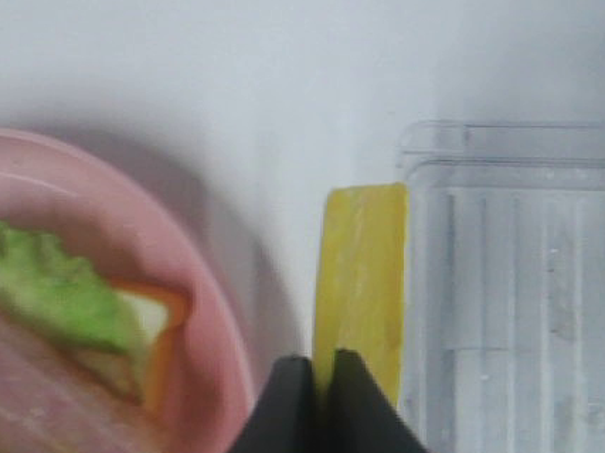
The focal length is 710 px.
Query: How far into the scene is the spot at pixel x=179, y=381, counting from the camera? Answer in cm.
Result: 27.3 cm
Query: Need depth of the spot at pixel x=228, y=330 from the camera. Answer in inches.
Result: 10.1 in
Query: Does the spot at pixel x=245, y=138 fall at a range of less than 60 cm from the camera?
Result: yes
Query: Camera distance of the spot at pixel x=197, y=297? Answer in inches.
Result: 10.5 in
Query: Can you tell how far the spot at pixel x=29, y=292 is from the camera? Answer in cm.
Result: 26.0 cm
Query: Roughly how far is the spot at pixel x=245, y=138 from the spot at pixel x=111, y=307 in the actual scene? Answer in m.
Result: 0.080 m
